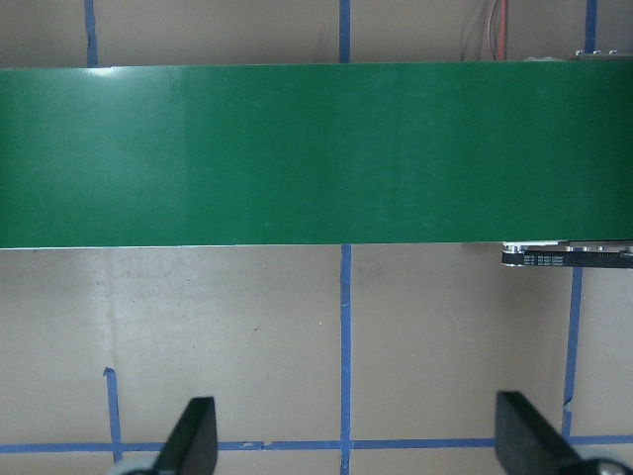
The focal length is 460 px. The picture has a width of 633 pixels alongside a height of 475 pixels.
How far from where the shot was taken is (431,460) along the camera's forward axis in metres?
0.498

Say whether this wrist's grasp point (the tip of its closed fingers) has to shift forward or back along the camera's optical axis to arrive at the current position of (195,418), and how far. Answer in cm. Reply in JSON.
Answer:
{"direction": "back", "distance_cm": 3.1}

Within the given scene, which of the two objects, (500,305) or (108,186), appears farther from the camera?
(500,305)

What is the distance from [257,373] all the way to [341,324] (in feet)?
0.338

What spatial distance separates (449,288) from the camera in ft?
1.551

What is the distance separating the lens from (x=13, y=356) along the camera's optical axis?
47.9 centimetres

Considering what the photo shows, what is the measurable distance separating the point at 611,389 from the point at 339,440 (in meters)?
0.296

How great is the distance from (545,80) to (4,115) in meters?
0.444

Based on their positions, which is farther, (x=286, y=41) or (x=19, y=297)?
(x=19, y=297)

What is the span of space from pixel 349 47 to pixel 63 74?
9.87 inches

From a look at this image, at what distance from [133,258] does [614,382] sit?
20.53 inches

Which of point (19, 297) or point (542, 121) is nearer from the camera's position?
point (542, 121)

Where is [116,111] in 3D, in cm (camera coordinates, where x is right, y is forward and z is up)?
(-16.5, 37.6, 10.3)

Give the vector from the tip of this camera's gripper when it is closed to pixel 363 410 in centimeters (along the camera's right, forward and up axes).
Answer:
(3.6, 33.0, -12.6)

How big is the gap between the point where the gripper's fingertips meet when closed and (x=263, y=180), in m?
0.253

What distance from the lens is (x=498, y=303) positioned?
0.475 meters

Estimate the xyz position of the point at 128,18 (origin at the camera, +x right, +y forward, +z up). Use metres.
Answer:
(-0.181, 0.435, 0.208)

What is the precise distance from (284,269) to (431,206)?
6.48 inches

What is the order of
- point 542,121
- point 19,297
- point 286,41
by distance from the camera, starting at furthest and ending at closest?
1. point 19,297
2. point 286,41
3. point 542,121

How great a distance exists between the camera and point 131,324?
476 millimetres

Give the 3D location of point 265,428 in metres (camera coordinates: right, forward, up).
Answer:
(-0.057, 0.492, -0.205)

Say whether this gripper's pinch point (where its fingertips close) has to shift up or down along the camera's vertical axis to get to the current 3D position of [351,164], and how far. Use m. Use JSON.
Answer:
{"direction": "up", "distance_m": 0.118}

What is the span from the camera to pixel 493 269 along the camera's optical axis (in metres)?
0.470

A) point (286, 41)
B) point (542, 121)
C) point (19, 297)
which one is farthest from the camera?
point (19, 297)

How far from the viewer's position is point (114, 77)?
371 mm

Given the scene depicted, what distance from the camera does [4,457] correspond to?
1.622 feet

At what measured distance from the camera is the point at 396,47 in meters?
0.440
